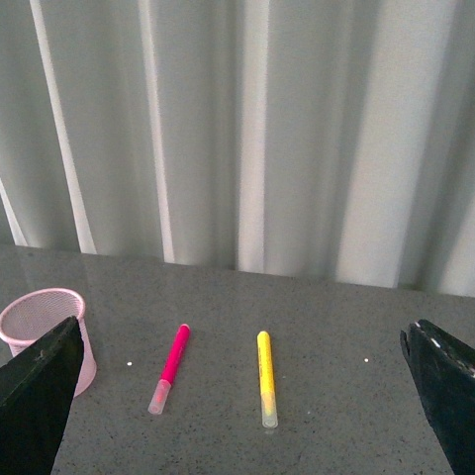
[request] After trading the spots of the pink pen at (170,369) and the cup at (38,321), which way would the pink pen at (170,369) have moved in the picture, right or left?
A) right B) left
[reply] B) left
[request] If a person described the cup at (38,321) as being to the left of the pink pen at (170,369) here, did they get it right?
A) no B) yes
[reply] B) yes
